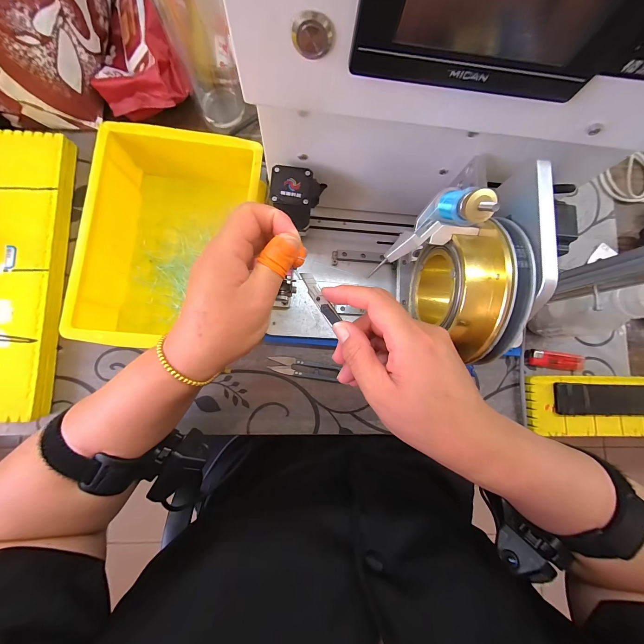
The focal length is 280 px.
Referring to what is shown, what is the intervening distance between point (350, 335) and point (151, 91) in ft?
1.29

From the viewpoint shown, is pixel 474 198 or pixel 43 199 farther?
pixel 43 199

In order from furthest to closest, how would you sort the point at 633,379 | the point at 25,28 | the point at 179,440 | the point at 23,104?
the point at 633,379 > the point at 23,104 > the point at 25,28 > the point at 179,440

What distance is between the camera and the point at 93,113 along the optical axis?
1.191ft

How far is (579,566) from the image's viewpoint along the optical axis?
0.22m

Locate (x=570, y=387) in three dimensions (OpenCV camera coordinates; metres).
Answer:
(0.328, 0.087, 0.363)

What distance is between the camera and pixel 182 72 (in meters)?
0.33

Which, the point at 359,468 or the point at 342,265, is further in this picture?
the point at 342,265

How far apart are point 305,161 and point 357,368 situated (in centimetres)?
22.3

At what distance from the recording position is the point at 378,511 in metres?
0.23

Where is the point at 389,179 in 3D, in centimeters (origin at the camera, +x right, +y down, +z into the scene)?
(7.7, -16.1, 31.1)

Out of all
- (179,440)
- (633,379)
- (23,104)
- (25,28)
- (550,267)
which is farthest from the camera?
(633,379)

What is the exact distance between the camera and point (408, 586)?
17.7 centimetres

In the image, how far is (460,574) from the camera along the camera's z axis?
186 mm

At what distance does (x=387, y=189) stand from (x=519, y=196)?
6.03 inches

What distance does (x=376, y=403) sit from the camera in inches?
7.22

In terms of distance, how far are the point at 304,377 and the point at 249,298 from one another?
20.0cm

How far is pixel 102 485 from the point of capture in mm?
212

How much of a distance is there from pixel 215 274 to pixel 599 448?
1.42 metres

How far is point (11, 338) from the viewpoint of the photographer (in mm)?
318

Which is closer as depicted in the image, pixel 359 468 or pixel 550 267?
pixel 550 267

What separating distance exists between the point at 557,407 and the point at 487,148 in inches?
13.29

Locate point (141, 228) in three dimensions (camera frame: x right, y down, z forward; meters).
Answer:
(-0.240, -0.124, 0.366)
